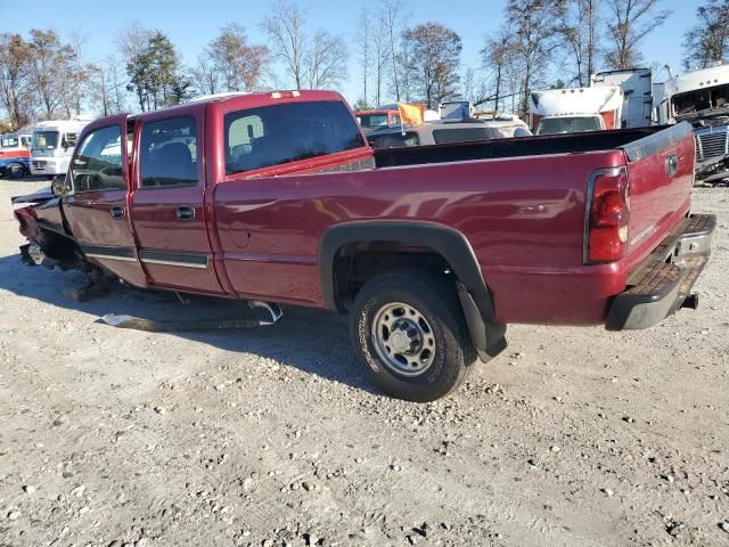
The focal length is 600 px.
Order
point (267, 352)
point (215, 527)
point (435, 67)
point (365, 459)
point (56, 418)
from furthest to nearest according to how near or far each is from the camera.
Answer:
point (435, 67)
point (267, 352)
point (56, 418)
point (365, 459)
point (215, 527)

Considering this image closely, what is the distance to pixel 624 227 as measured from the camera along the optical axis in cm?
282

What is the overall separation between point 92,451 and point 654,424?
3098 mm

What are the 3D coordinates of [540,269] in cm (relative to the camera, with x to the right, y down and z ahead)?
(87, -2, 295)

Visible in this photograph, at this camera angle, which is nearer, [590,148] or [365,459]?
[365,459]

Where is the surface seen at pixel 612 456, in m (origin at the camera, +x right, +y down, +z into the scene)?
(1.23, 0.91, 2.97)

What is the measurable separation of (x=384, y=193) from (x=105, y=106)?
57377 mm

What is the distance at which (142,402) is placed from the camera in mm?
3922

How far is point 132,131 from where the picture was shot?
482cm

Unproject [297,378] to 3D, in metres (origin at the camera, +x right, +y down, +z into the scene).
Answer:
(-0.46, 0.73, 4.12)

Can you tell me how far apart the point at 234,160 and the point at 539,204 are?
235 centimetres

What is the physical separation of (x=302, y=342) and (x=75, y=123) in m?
23.0

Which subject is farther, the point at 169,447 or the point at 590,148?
the point at 590,148

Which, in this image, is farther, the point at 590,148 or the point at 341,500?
the point at 590,148

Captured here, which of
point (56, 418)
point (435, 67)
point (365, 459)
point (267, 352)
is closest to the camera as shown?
point (365, 459)

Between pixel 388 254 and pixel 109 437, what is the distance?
1.98 metres

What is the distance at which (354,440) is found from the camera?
3.29m

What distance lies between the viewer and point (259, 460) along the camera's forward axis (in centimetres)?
314

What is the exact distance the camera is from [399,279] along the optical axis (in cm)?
351

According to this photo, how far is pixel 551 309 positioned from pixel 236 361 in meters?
2.45

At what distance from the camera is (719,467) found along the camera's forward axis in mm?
2811

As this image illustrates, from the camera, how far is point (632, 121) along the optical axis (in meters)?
19.3

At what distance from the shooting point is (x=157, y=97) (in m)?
54.2
